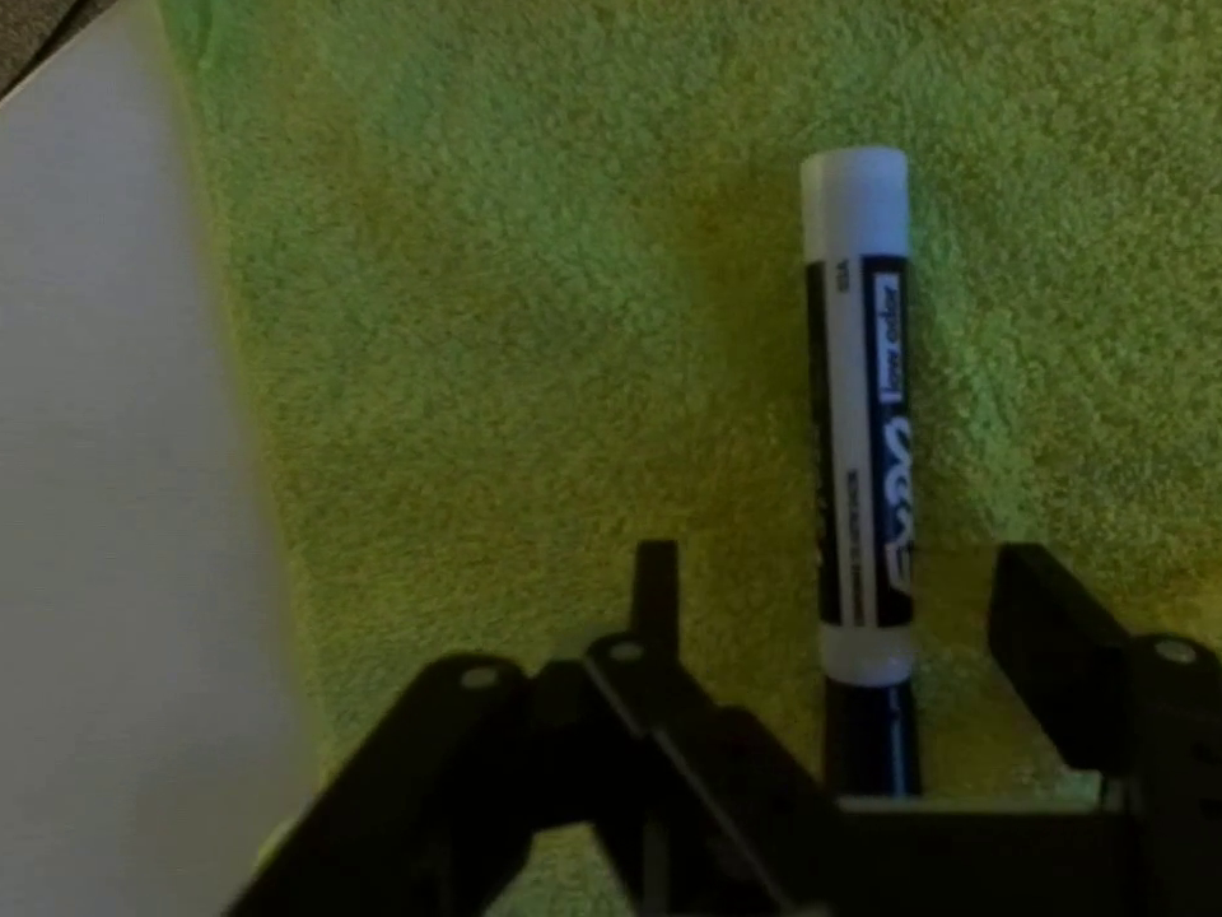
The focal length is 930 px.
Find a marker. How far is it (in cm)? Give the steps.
Pixel: (864, 432)
Edges: (817, 474), (911, 472)
Size in the image = sqrt((911 - 817)^2 + (474 - 472)^2) = 94 px
Physical size: about 1.7 cm
Distance from the camera = focal length * physical size / size in the image = 930 * 1.7 / 94 = 16.8 cm
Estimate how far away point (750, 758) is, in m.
0.094
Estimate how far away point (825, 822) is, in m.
0.085
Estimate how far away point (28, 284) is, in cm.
23.5
